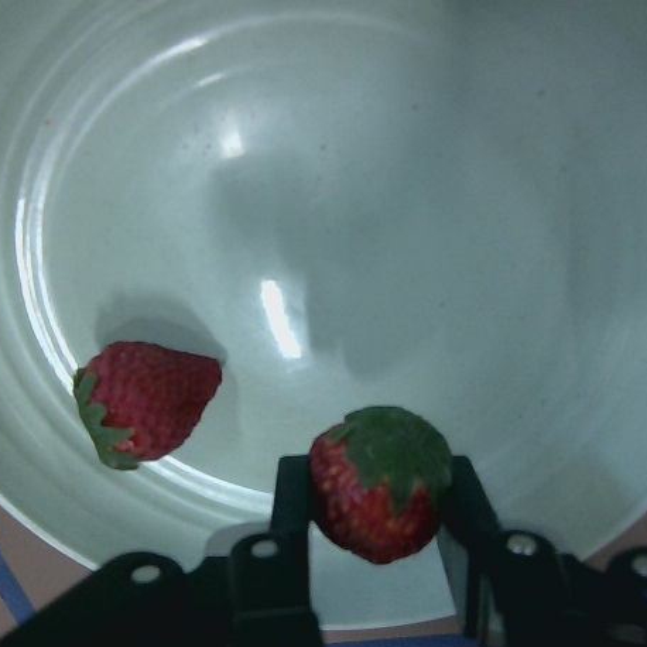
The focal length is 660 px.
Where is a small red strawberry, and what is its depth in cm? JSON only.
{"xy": [143, 394], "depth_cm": 15.8}
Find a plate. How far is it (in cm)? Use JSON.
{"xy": [479, 215], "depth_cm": 15.4}
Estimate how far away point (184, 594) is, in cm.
10.5
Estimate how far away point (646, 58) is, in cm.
12.5
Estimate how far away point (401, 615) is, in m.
0.198
